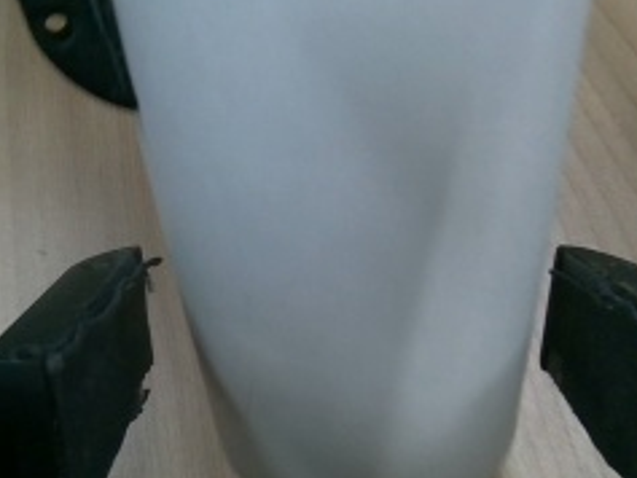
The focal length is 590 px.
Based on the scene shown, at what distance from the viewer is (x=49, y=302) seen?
0.077 metres

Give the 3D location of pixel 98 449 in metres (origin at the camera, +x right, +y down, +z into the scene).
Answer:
(-0.029, 0.028, 0.075)

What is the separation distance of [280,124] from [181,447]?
0.093 m

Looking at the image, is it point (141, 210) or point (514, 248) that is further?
point (141, 210)

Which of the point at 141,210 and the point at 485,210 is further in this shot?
the point at 141,210

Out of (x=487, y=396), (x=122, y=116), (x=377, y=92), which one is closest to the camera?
(x=377, y=92)

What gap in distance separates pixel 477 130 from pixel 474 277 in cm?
1.8

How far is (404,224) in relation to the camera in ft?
0.222

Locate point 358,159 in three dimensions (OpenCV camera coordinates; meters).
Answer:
(0.004, -0.009, 0.066)

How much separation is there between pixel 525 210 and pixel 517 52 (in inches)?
0.79

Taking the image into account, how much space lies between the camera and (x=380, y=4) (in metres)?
0.063

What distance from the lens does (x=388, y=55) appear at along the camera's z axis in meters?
0.061

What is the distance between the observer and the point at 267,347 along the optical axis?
0.094 metres

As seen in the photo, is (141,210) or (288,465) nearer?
(288,465)

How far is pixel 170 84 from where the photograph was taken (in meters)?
0.080

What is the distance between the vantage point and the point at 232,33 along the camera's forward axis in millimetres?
72

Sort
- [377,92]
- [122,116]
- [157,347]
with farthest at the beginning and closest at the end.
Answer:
[122,116]
[157,347]
[377,92]

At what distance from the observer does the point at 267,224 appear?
8.3cm

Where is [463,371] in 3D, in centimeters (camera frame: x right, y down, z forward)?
(2.0, 1.8, 8.0)

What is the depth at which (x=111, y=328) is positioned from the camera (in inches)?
3.12

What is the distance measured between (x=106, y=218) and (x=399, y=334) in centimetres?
11.7

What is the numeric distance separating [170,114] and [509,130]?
1.81 inches

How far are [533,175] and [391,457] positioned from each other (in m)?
0.055
